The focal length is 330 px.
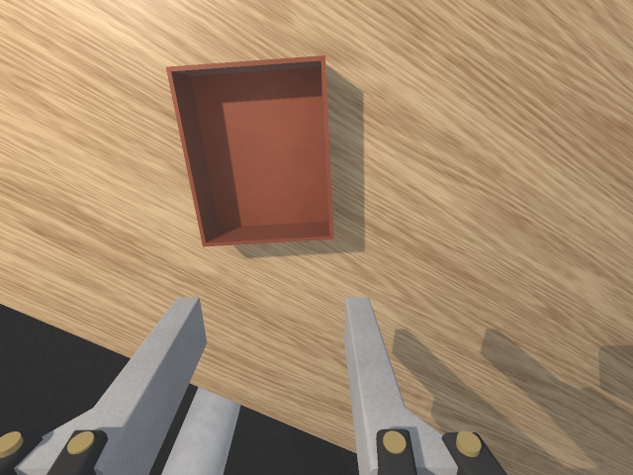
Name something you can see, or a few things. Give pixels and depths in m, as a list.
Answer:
- tray (256, 148): 0.239 m

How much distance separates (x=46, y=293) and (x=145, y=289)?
3.42 inches

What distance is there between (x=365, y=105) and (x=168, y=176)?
154 millimetres

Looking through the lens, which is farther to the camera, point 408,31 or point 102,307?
point 102,307

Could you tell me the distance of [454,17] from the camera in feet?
0.694

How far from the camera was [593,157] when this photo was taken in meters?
0.243

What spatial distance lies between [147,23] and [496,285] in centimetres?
32.4

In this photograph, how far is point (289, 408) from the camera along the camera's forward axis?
0.337 m

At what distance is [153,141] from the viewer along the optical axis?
24.1 cm

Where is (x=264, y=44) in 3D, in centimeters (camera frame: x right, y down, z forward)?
(-3.4, -12.7, 21.8)

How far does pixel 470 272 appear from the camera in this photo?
27.9 centimetres

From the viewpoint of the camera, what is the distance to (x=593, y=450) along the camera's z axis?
35.7cm

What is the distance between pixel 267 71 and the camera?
22.1 centimetres

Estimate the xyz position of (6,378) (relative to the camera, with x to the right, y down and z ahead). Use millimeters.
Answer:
(-1107, 503, 1187)

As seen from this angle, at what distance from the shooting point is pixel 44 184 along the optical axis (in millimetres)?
253

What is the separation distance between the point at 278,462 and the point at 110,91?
1.504 meters

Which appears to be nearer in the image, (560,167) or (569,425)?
(560,167)

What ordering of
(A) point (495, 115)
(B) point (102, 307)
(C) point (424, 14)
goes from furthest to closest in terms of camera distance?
(B) point (102, 307)
(A) point (495, 115)
(C) point (424, 14)
